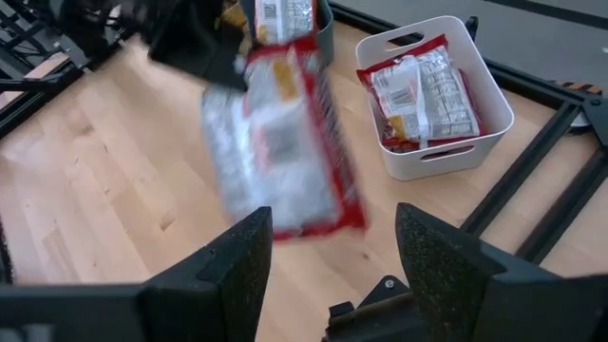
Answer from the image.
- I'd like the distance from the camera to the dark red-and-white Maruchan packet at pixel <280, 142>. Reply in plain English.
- It's 21.4 cm away.
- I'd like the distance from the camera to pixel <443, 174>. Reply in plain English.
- It's 39.0 cm away.
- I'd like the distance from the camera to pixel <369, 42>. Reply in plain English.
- It's 42.7 cm away.
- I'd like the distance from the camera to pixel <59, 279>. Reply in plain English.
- It's 48.1 cm away.
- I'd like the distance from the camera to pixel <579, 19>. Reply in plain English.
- It's 140.4 cm away.
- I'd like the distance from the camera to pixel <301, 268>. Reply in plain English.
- It's 38.4 cm away.
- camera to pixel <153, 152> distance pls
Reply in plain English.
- Roughly 55.7 cm.
